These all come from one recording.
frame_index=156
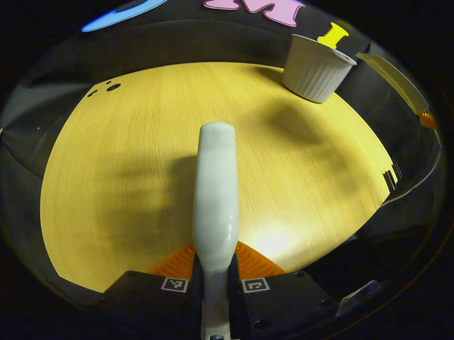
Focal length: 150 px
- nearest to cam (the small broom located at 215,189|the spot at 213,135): The small broom located at 215,189
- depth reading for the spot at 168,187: 20 centimeters
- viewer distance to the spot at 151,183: 20 centimeters
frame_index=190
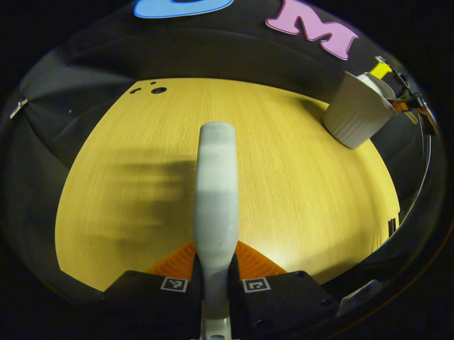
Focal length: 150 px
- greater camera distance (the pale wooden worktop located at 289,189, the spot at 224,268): The pale wooden worktop located at 289,189
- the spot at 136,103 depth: 33 centimeters
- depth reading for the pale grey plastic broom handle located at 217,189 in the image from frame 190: 11 centimeters
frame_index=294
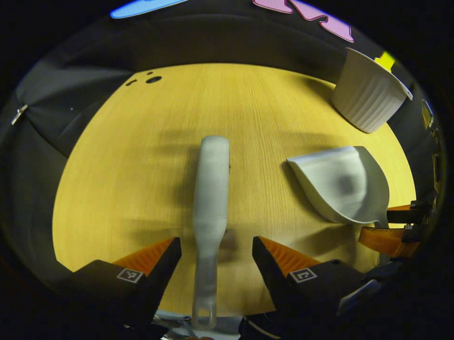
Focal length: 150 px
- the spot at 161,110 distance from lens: 24 centimeters
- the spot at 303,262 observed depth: 8 centimeters
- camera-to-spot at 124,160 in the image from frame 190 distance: 23 centimeters
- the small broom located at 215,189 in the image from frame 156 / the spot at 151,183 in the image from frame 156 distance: 14 centimeters
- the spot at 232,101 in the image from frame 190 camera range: 38 centimeters
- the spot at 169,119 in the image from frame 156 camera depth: 26 centimeters
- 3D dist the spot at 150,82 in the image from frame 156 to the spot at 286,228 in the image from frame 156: 51 centimeters
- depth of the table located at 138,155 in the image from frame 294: 20 centimeters
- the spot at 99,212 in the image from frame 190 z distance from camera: 17 centimeters
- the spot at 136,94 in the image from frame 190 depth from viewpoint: 37 centimeters
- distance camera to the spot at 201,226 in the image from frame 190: 10 centimeters
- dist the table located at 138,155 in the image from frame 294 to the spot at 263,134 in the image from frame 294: 19 centimeters
